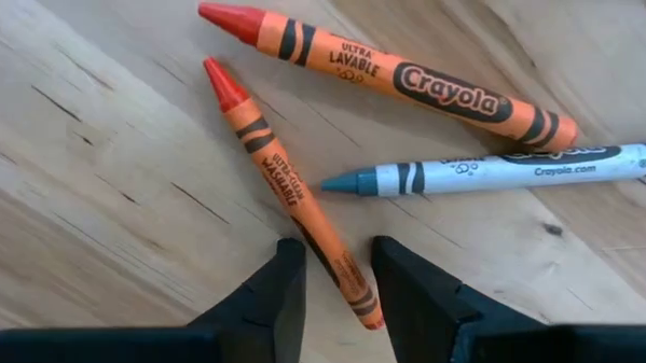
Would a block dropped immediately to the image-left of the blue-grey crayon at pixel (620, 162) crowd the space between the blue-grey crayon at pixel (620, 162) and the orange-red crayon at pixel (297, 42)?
yes
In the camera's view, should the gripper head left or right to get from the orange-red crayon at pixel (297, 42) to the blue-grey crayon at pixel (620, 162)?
right
